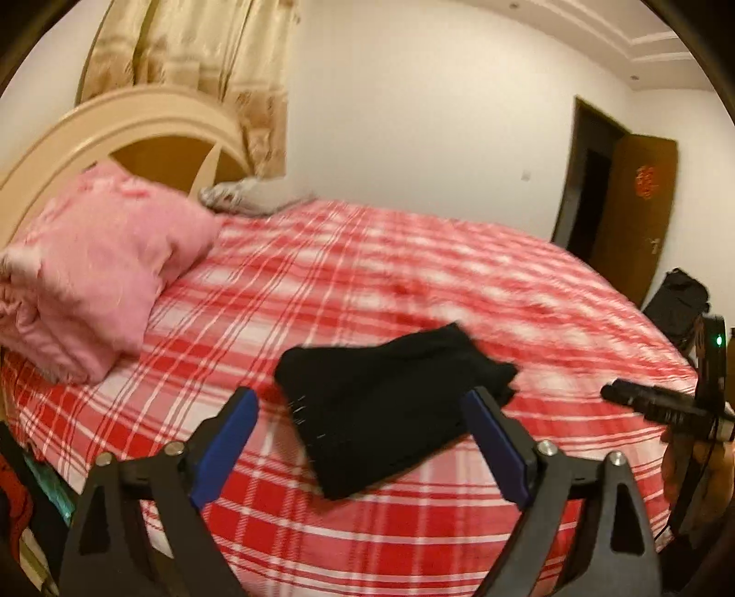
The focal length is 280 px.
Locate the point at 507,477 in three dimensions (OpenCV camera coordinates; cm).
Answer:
(4.8, 5.3, 7.0)

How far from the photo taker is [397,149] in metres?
2.007

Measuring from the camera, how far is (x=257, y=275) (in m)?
0.567

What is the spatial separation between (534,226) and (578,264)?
1346mm

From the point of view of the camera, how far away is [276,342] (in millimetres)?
389

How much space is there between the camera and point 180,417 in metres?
0.258

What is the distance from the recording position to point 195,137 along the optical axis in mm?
802

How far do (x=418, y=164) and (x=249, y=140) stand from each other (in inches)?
56.13

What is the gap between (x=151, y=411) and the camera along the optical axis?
25.2 cm

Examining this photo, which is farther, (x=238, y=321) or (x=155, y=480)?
(x=238, y=321)

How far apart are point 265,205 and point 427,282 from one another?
74.2cm

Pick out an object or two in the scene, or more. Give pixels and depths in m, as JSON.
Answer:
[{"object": "black pants", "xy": [390, 404], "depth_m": 0.286}, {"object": "bed", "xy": [413, 257], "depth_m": 0.775}]

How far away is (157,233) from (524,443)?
51.9cm

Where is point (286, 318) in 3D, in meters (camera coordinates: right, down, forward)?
(-0.117, 0.009, 0.445)

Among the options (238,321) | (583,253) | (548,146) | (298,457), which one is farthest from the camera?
(583,253)

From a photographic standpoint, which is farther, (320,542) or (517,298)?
(517,298)

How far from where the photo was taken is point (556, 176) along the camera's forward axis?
6.266ft

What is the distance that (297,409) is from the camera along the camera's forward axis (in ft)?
0.818
